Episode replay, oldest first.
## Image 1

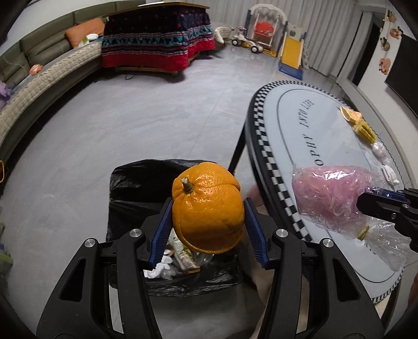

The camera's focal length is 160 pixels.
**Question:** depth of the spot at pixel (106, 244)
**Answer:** It's 6.6 cm away.

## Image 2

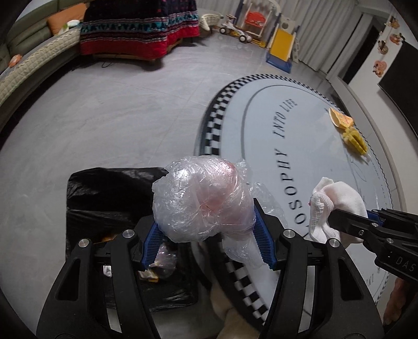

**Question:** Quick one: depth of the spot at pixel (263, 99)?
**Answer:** The depth is 32.4 cm.

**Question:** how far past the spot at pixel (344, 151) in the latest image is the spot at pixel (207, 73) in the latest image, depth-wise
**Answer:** Estimated 81.6 cm.

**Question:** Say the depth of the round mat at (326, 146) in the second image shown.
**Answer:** The camera is 30.8 cm from the round mat at (326, 146) in the second image shown.

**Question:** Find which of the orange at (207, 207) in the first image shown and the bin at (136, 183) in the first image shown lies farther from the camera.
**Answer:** The bin is further.

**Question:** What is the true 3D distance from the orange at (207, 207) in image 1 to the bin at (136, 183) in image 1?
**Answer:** I'd say 41.7 cm.

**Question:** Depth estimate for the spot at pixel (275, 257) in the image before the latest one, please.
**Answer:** 6.2 cm from the camera.

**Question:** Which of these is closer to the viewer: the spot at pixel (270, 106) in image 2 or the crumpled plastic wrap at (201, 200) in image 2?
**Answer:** The crumpled plastic wrap at (201, 200) in image 2, I think.

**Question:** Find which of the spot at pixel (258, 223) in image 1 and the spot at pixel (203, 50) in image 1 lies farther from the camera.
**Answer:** That would be the spot at pixel (203, 50) in image 1.

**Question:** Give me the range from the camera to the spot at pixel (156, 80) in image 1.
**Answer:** I'd say 117.6 cm.

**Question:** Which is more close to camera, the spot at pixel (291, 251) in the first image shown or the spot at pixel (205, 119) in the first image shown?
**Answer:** The spot at pixel (291, 251) in the first image shown sits closer.

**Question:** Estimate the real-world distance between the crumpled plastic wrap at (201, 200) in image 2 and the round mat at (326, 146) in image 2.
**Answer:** About 36.4 cm, straight-line.

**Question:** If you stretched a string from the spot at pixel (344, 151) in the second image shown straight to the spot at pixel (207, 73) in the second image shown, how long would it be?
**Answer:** ~115.0 cm

